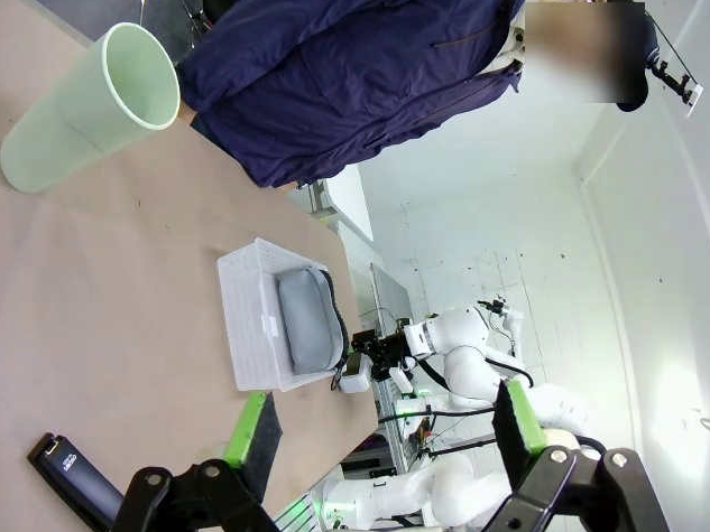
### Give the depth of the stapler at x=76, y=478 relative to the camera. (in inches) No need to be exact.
It's 9 in away.

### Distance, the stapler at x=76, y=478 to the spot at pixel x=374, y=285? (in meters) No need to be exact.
I get 1.90 m.

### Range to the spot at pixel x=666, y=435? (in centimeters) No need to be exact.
Estimated at 228 cm.

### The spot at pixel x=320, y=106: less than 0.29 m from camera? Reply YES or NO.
NO.

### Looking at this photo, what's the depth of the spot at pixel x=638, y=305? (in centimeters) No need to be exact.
That's 269 cm.

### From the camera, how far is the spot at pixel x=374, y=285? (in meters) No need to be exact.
Roughly 2.09 m from the viewpoint.

